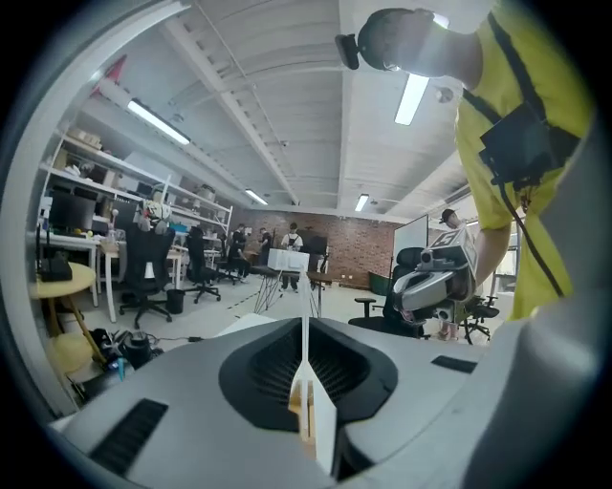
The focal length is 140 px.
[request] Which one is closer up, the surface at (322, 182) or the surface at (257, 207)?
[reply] That's the surface at (322, 182).
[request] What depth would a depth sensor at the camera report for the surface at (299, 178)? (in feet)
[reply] Roughly 12.2 ft from the viewpoint.
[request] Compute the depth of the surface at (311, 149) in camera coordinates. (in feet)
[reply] I'd say 8.3 ft.
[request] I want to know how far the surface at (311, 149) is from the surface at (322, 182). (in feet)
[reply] Approximately 4.4 ft.
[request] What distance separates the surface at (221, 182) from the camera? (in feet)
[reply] That's 12.8 ft.
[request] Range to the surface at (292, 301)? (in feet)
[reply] Approximately 9.6 ft.
